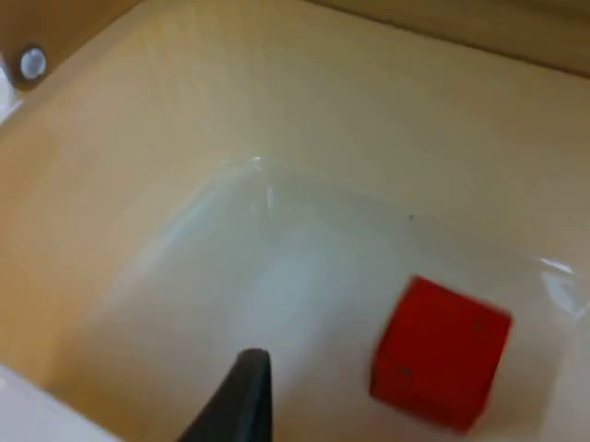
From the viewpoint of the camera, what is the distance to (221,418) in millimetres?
86

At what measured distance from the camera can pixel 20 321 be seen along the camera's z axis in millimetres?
279

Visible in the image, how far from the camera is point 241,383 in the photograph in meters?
0.098

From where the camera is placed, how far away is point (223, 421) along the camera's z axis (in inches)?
3.37

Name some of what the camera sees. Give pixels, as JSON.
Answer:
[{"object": "red block", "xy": [441, 354]}, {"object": "curved box floor", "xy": [277, 275]}]

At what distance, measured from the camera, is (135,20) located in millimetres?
280

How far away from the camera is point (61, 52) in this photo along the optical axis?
9.57 inches

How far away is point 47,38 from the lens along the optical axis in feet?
0.765
